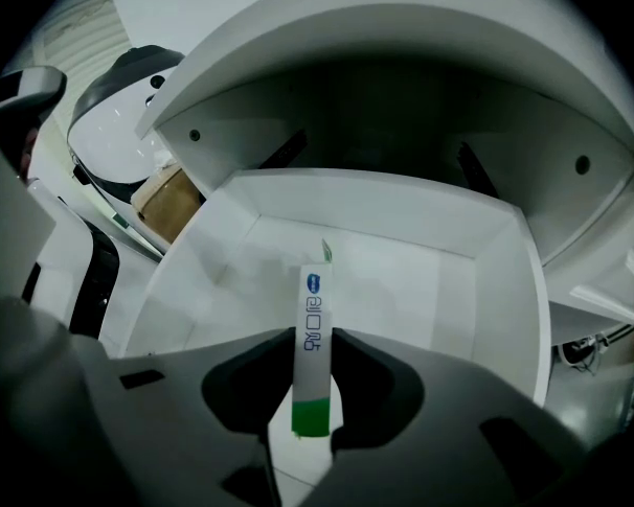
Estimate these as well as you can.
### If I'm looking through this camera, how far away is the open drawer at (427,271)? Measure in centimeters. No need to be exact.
14 cm.

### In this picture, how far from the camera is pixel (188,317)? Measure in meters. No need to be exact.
0.17 m.

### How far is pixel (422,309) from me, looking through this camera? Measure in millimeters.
132 mm.

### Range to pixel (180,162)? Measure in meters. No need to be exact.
0.14 m.

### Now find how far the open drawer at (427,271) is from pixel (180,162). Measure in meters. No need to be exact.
0.31 m.

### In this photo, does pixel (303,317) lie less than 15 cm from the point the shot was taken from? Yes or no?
Yes.

